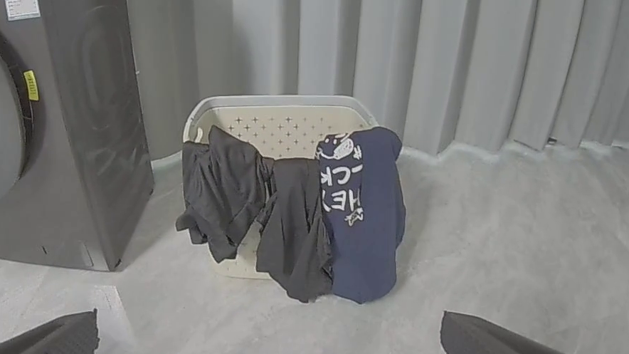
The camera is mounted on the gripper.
Q1. the move from the black garment at (294, 243) to the navy garment at (361, 186) in camera left/right, up/down, forward/back?
A1. right 114 millimetres, up 111 millimetres and back 35 millimetres

Q2. Is the navy garment at (361, 186) too wide for gripper fingers that max out at 350 millimetres? True or false?
A2. false

Q3. The laundry basket at (275, 125) stays where it is. Does the navy garment at (361, 186) need to move up or down in the image to get there?
A3. up

Q4. if the fingers only open to 200 millimetres, is the black garment at (294, 243) narrow enough for them? True or false?
A4. true

